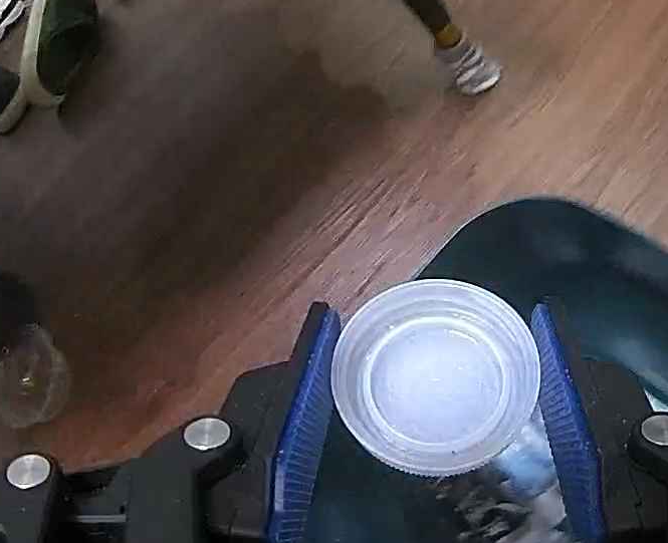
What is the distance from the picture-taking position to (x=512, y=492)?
43.2cm

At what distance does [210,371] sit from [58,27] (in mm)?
685

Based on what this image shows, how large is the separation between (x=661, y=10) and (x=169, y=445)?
0.72 meters

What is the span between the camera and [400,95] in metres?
0.70

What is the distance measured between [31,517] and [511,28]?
2.379ft

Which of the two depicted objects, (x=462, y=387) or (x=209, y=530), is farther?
(x=462, y=387)

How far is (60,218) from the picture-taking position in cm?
88.2

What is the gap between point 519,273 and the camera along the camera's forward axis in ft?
1.15

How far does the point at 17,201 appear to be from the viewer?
37.43 inches

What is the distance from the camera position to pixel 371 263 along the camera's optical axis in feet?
2.10

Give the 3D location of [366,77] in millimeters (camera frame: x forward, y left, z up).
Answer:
(733, -37, 237)

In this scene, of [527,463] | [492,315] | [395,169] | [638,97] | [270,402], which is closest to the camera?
[270,402]

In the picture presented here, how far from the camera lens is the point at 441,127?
0.66 metres

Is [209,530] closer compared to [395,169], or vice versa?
[209,530]

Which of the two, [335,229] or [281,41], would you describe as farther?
[281,41]

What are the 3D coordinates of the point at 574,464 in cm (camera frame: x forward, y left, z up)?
(8.4, -3.4, -3.0)

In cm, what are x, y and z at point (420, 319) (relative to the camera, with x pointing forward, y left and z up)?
(12.3, -1.7, -1.0)

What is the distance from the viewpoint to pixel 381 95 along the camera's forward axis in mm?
712

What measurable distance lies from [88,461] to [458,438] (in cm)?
70.4

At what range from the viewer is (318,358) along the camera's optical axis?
107 millimetres

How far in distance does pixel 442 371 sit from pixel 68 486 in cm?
7.1

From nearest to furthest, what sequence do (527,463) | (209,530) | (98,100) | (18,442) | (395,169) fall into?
(209,530) → (527,463) → (395,169) → (18,442) → (98,100)

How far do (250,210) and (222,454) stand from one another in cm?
66.1
